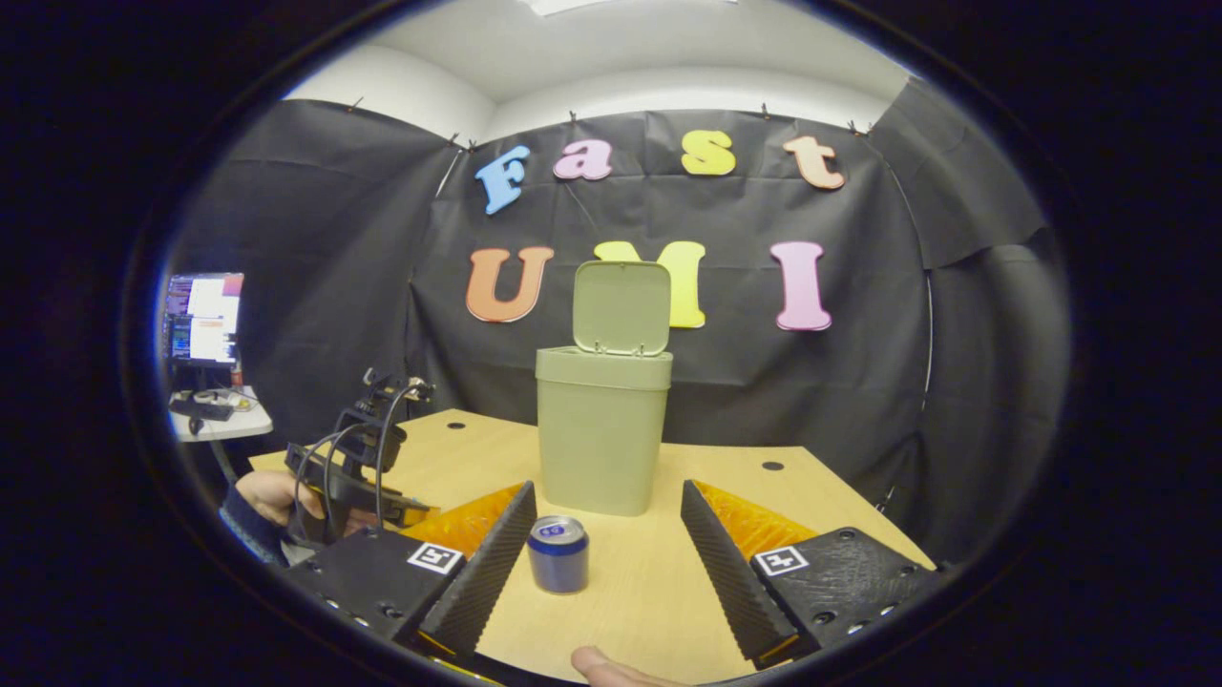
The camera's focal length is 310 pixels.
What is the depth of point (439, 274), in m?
0.952
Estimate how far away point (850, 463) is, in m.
0.665
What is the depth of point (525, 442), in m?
0.725
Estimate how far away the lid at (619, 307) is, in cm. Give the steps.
Actual size ~ 18.8 cm
Edge pixels: (573, 306), (669, 309)
Size in pixels = sqrt((669 - 573)**2 + (309 - 306)**2) = 96 px
Distance from the camera = focal length * actual size / size in pixels = 310 * 18.8 / 96 = 60.7 cm
